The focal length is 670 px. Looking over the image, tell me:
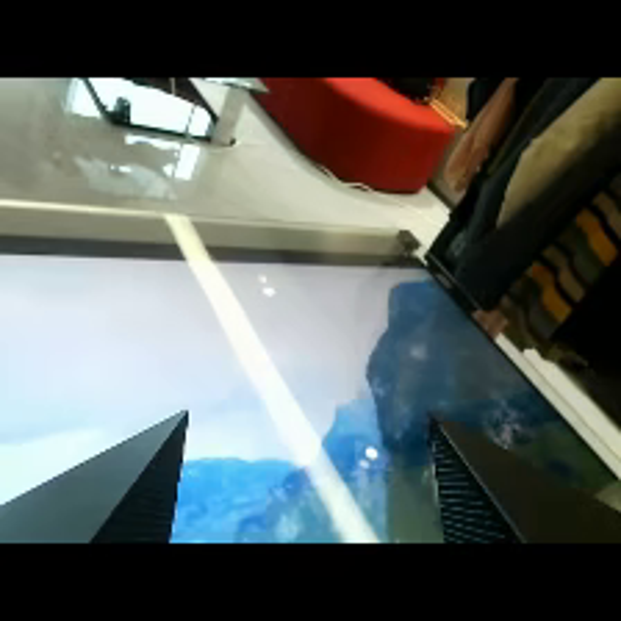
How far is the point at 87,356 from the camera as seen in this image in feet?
2.525

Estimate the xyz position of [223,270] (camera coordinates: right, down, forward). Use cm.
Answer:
(-10.2, -7.9, 102.6)

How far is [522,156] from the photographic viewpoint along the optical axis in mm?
1137

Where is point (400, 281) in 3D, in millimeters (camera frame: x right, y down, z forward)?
(203, -73, 1216)

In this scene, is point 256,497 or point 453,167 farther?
point 453,167

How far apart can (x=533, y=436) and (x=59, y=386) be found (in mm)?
659

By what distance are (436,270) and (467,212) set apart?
12.4 centimetres

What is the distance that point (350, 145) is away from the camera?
238.4 cm

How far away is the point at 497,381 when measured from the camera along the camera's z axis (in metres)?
1.053

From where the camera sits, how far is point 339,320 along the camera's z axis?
1.033 meters

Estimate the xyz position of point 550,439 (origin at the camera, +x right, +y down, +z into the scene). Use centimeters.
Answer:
(38.2, 17.3, 97.5)

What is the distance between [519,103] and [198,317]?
28.73 inches

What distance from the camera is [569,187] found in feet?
3.451

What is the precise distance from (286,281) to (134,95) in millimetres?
1177

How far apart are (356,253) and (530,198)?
31.9cm

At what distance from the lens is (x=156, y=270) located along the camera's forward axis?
0.961 meters

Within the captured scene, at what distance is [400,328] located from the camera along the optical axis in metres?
1.079

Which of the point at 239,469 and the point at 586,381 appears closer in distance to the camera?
the point at 239,469

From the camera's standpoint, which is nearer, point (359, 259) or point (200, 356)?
point (200, 356)

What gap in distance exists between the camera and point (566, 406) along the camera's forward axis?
1072mm

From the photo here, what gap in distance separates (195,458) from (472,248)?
689 millimetres
